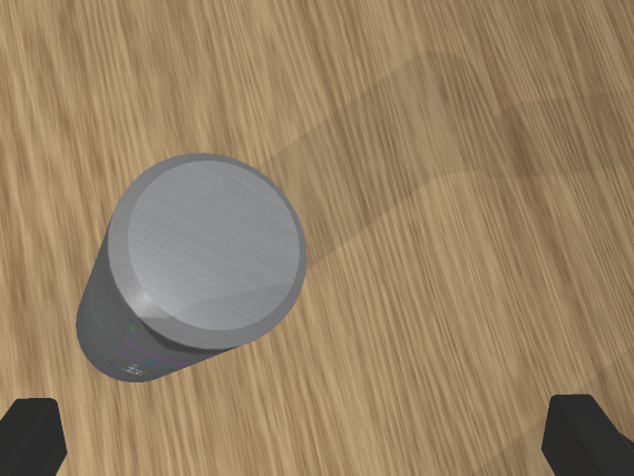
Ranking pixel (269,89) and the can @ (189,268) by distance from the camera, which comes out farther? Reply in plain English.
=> Pixel (269,89) is further.
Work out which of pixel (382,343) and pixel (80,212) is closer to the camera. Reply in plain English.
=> Pixel (80,212).
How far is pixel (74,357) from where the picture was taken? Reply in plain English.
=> The camera is 246 millimetres from pixel (74,357).
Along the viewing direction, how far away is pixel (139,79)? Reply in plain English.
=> Close to 297 millimetres.
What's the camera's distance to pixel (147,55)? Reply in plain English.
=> It's roughly 303 millimetres from the lens.
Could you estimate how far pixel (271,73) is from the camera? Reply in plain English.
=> 334 millimetres or so.
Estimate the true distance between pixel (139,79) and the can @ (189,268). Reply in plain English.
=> That's roughly 190 millimetres.
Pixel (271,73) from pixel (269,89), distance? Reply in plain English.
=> Straight line: 12 millimetres.
